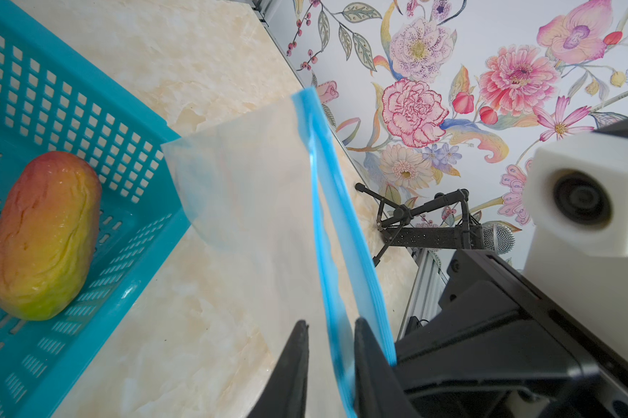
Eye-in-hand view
To center the teal basket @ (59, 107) on the tool axis, the gripper moves twenty-two centimetres to the left and six centimetres up.
The straight-line distance between the gripper tips and the red-orange-green mango is twenty-two centimetres.
To be level with the teal basket, the gripper must still advance fourteen centimetres.
